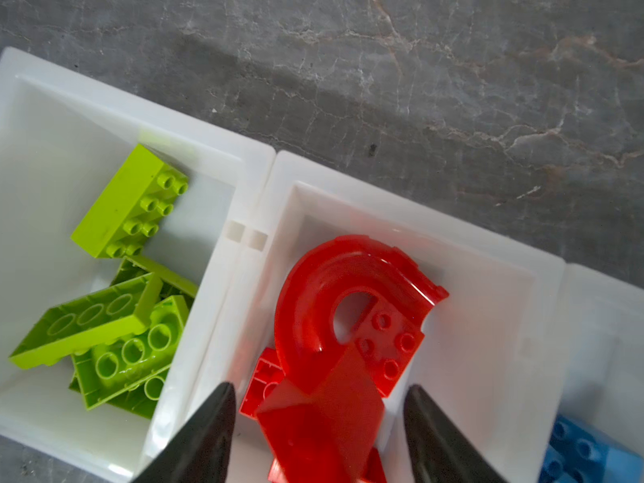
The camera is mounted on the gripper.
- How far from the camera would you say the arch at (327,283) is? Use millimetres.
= 121
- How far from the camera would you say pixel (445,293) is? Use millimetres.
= 128
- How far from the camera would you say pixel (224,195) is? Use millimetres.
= 177
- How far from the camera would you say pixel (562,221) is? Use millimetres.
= 179
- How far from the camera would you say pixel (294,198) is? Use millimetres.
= 108
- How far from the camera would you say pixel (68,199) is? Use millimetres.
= 137
